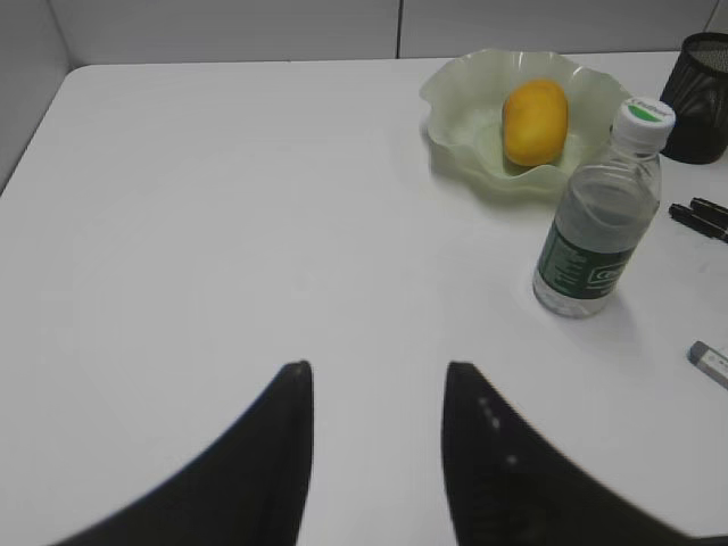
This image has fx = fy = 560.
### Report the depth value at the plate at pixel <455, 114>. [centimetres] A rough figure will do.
58cm

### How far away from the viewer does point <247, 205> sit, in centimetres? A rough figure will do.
51cm

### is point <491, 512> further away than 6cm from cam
yes

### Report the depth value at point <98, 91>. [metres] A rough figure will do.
0.63m

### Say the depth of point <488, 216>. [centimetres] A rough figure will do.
50cm

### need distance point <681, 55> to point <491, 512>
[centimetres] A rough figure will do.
58cm

